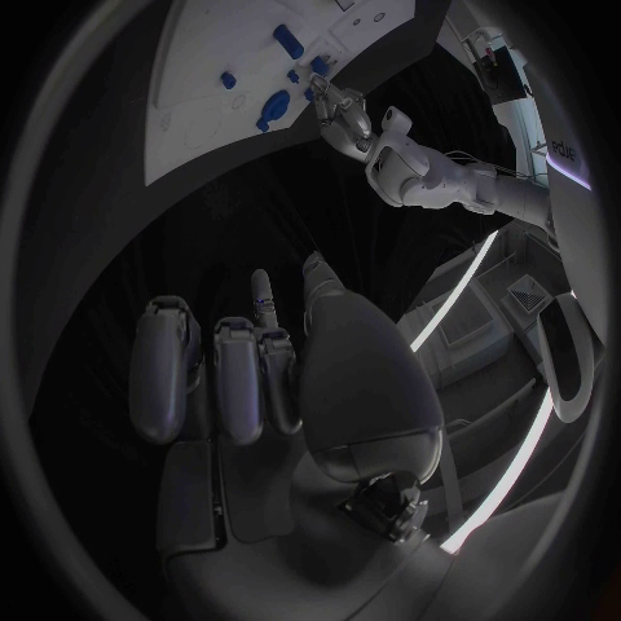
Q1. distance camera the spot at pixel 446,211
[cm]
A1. 97.0 centimeters, roughly.

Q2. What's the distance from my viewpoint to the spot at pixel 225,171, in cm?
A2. Somewhere near 35.0 centimeters.

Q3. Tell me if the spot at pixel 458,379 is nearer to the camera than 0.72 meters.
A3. No.

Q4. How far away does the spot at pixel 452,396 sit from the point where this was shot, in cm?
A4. The depth is 167.6 centimeters.

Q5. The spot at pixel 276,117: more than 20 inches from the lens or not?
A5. No.

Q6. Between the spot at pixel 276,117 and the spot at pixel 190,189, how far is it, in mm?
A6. I'd say 208 millimeters.

